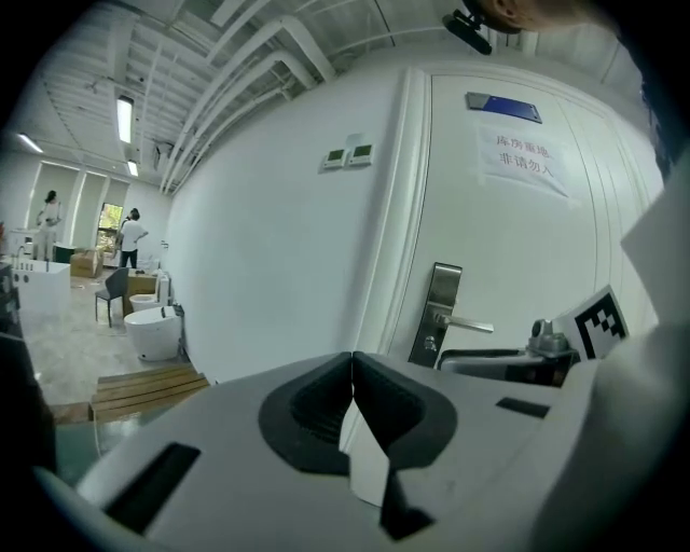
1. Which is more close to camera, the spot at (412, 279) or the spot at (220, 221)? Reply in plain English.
Weighing the spot at (412, 279) against the spot at (220, 221) for camera distance, the nearer is the spot at (412, 279).
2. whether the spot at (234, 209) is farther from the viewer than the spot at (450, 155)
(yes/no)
Yes
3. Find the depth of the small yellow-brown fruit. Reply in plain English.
This image doesn't seem to have a small yellow-brown fruit in it.
